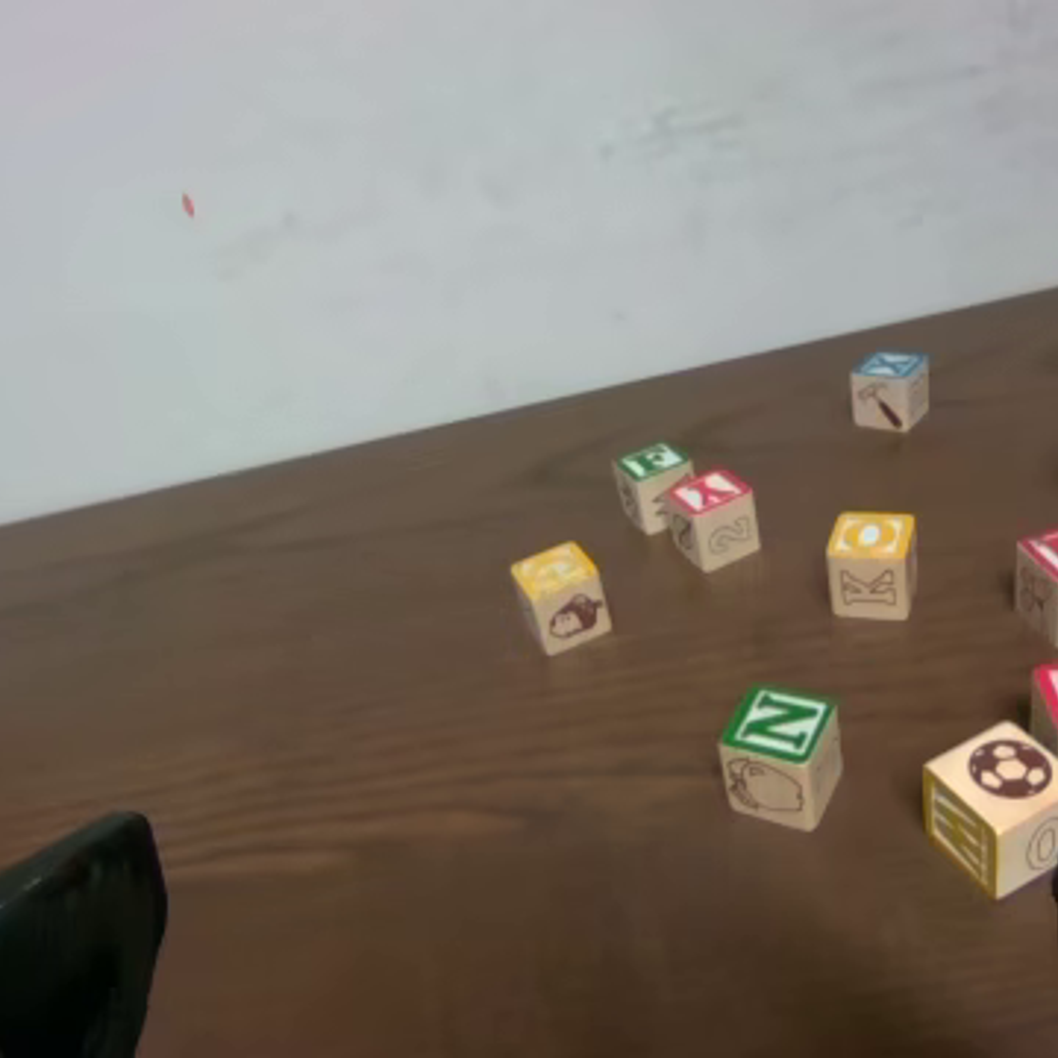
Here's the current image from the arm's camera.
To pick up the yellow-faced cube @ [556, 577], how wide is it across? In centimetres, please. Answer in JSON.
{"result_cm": 3}

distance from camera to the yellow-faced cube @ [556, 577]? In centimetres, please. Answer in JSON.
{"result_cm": 39}

